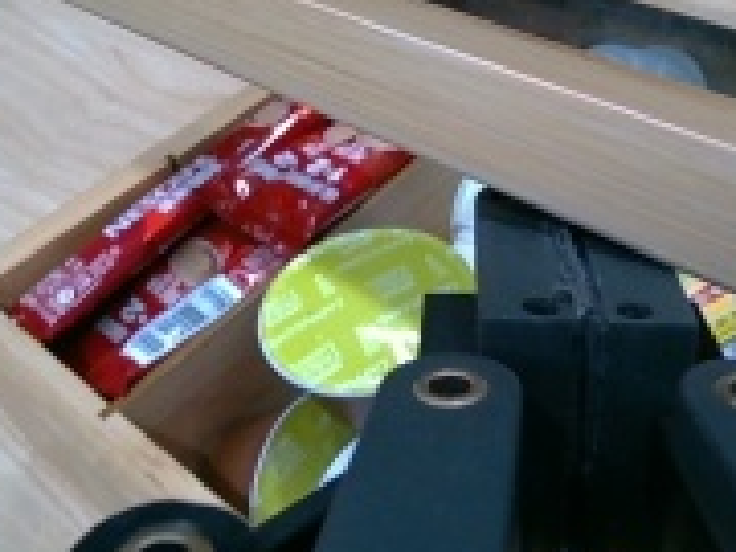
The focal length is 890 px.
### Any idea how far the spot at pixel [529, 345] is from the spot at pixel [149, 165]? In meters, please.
approximately 0.229m

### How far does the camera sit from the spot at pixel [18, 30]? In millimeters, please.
approximately 541mm

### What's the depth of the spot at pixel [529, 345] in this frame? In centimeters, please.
approximately 7.8cm

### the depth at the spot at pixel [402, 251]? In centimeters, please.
approximately 22.6cm

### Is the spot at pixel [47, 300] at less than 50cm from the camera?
yes

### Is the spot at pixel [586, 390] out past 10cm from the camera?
no

